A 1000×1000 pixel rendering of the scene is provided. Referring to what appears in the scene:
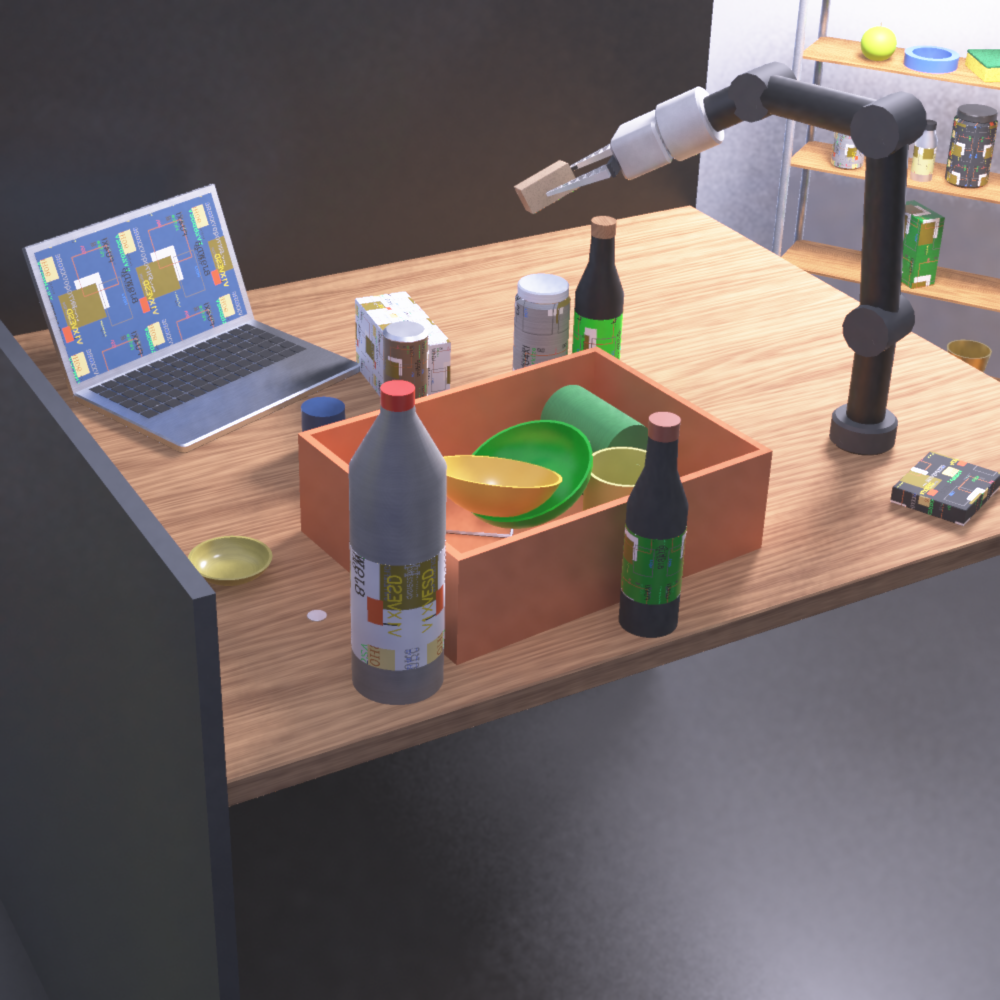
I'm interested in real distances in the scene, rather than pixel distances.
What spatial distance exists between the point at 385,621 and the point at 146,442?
0.596 metres

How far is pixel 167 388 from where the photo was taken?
223.6 cm

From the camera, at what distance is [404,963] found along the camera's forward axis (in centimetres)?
263.0

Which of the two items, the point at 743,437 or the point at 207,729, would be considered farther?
the point at 743,437

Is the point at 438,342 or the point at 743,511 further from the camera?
the point at 438,342

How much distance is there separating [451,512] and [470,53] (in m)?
0.821

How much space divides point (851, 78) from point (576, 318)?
2049 mm

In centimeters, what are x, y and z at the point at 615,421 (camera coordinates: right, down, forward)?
(12.6, -8.6, 199.0)

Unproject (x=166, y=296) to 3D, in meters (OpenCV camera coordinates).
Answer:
(-0.424, -0.259, 2.318)

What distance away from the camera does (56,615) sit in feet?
6.374

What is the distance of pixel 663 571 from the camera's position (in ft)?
5.846

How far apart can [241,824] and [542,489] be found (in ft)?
4.198

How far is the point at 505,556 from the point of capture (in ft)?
5.726

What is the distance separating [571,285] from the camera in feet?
8.452

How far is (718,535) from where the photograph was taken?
6.309 ft

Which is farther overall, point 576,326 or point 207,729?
point 576,326

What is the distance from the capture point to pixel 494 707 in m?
1.736
